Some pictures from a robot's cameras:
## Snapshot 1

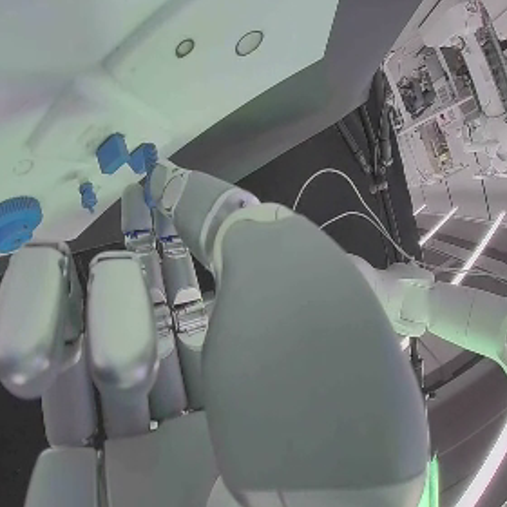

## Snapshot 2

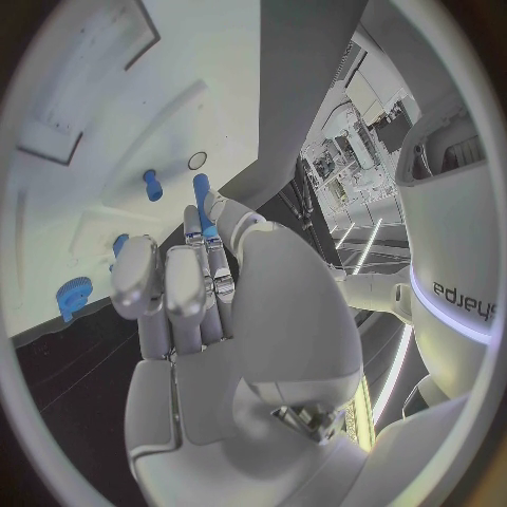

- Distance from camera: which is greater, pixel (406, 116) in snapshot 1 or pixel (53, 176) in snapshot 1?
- pixel (406, 116) in snapshot 1
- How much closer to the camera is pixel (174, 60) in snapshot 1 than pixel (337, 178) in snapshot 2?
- 2576mm
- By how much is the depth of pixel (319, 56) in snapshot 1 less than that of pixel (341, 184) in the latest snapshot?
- 2493mm
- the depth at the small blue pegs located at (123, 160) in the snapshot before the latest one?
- 167mm
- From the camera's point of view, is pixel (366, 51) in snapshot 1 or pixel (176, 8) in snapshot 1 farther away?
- pixel (366, 51) in snapshot 1
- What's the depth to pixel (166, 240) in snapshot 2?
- 246mm
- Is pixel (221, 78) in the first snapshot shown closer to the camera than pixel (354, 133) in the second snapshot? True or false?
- true
